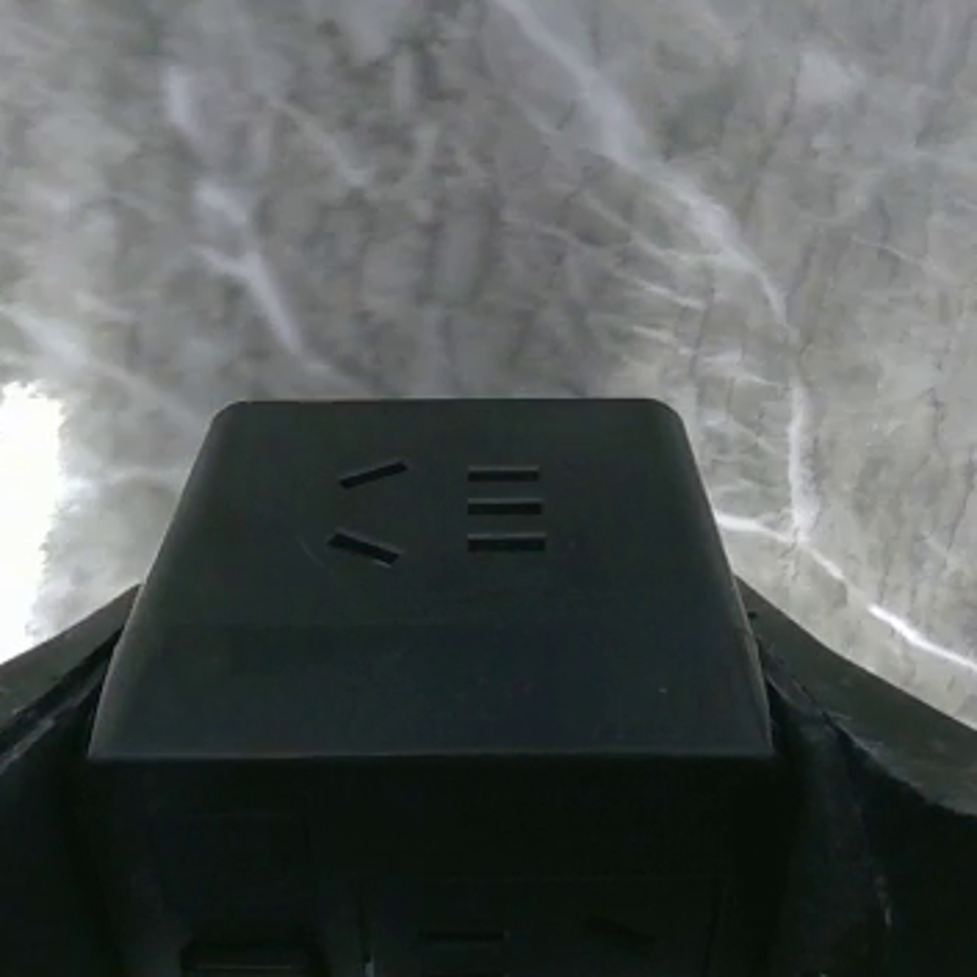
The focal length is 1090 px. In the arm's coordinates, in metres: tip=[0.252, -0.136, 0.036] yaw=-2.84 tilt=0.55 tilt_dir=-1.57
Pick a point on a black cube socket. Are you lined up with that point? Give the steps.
Black cube socket: pixel (433, 759)
Where the gripper would land: (450, 583)
Gap right in the picture ≈ -0.009 m
Gap up in the picture ≈ 0.015 m, ignoring height (the point only appears below the landing spot because of the viewpoint)
Picture right, in the arm's axes = (cos(yaw), sin(yaw)) = (cos(-2.84), sin(-2.84)) = (-0.955, -0.297)
Picture up, in the arm's axes = (-sin(yaw), cos(yaw)) = (0.297, -0.955)
Move = gap right × picture right + gap up × picture up = -0.009 × (-0.955, -0.297) + 0.015 × (0.297, -0.955) = (0.013, -0.012) m
Goal = tip + move = (0.252, -0.136) + (0.013, -0.012) = (0.265, -0.148) m
Distance to move = √(0.013² + (-0.012)²) = 0.018 m
Lined up (within 0.02 m)? 0.018 < 0.02, so yes
